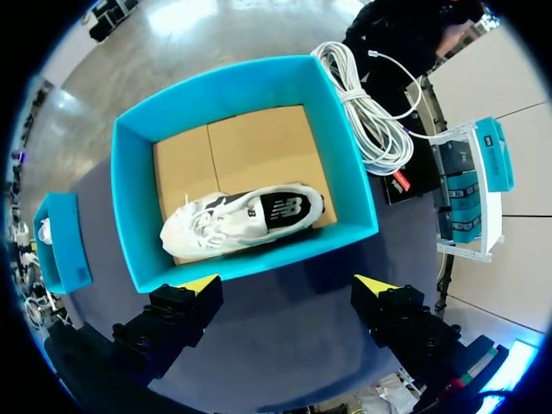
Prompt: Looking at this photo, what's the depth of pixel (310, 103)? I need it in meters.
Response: 0.305

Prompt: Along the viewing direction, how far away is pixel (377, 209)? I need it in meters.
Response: 0.374

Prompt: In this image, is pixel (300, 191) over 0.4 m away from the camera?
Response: Nope

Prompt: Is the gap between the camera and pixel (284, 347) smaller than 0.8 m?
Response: Yep

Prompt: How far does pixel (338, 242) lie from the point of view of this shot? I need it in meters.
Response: 0.220

